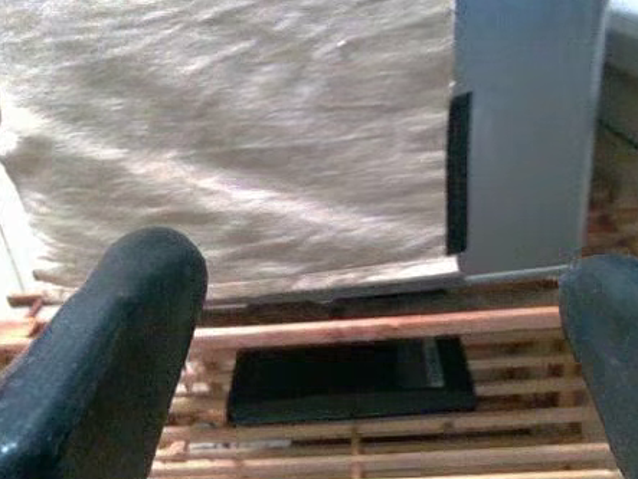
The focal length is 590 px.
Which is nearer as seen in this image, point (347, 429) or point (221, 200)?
point (221, 200)

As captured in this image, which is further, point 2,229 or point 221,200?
point 2,229

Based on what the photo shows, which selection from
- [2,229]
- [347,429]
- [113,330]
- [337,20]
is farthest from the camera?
[2,229]

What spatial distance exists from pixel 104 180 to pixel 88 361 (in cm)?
35.4

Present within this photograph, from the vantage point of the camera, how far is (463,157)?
0.39m

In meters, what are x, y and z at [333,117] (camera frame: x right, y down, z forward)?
(0.009, -0.077, 0.368)

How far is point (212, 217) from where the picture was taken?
401mm

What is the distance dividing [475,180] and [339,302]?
142mm

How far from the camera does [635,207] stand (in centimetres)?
53.6

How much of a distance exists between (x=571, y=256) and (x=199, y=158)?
0.906 ft

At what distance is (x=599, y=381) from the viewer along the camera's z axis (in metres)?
0.09

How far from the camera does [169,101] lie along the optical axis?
1.199ft

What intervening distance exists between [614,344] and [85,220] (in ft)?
1.27

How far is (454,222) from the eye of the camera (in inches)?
16.02

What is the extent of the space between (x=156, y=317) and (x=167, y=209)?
330 mm

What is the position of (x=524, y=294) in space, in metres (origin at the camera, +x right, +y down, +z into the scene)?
(0.157, 0.042, 0.446)

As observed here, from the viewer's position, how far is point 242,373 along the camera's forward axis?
2.202 feet

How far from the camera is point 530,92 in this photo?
0.37m

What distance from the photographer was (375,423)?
0.60 meters

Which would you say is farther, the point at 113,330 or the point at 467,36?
the point at 467,36

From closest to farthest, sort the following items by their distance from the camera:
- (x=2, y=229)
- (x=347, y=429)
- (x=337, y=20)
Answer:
1. (x=337, y=20)
2. (x=347, y=429)
3. (x=2, y=229)

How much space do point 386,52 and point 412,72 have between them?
2.0 cm

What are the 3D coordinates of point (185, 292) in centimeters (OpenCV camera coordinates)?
(-2.1, 0.8, 9.4)
